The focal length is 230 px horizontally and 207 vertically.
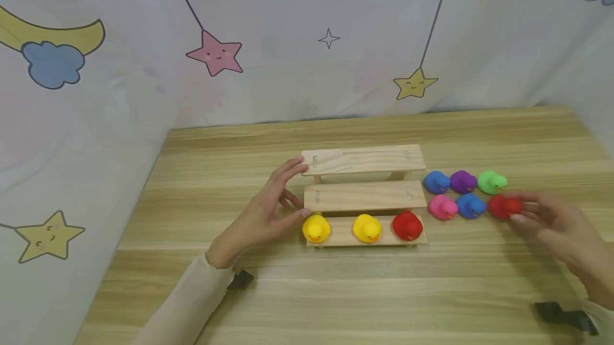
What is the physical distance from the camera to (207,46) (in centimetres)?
43.9

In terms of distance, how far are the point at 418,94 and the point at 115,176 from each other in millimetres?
687

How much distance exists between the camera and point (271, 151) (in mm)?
567

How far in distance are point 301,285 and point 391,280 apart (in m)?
0.152

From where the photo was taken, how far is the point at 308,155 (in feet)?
1.333

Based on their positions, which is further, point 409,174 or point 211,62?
point 211,62

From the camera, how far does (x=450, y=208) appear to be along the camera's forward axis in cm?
41.3

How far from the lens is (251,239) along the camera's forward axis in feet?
1.144

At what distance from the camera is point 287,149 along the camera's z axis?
56.7cm

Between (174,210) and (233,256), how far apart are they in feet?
0.804

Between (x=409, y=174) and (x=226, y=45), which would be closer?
(x=409, y=174)

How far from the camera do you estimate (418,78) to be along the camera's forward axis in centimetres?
48.8

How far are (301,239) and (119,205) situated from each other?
1.285 feet

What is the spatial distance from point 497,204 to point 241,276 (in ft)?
1.502

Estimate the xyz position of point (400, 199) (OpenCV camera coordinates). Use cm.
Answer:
(14.8, 5.0, 38.9)

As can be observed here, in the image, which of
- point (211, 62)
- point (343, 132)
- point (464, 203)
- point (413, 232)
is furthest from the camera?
point (343, 132)

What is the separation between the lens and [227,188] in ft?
1.718

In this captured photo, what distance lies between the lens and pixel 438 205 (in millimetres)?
429

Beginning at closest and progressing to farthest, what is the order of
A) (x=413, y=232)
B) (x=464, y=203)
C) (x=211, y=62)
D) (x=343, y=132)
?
(x=413, y=232) < (x=464, y=203) < (x=211, y=62) < (x=343, y=132)

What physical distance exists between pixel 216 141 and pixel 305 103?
0.829ft

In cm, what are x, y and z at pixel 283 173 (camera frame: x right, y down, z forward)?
(-4.4, 0.2, 37.7)

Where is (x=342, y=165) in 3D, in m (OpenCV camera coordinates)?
(0.052, -0.013, 0.388)

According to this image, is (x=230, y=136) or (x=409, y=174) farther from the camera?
(x=230, y=136)
